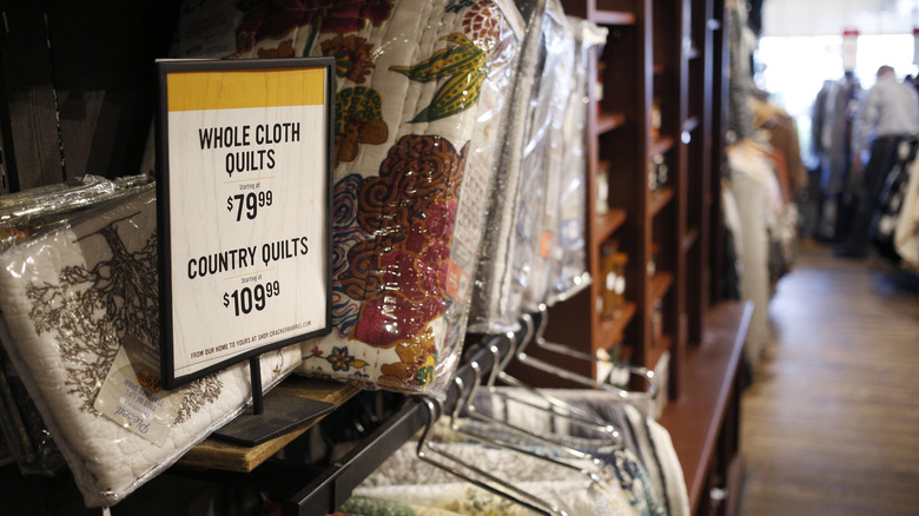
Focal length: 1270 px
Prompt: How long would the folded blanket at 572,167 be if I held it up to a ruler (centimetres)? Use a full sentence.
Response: The real-world length of the folded blanket at 572,167 comes to approximately 36.4 cm.

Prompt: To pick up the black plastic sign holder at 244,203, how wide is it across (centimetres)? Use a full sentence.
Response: The breadth of the black plastic sign holder at 244,203 is about 16.1 cm.

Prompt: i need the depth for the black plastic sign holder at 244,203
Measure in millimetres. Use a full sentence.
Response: The black plastic sign holder at 244,203 lies at roughly 1201 mm from the camera.

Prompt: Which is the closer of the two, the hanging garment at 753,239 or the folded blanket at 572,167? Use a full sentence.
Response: The hanging garment at 753,239 and the folded blanket at 572,167 differ in depth, and the closer of them is the folded blanket.

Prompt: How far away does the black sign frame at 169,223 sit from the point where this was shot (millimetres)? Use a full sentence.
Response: The distance from the camera to the black sign frame at 169,223 is 1156 mm.

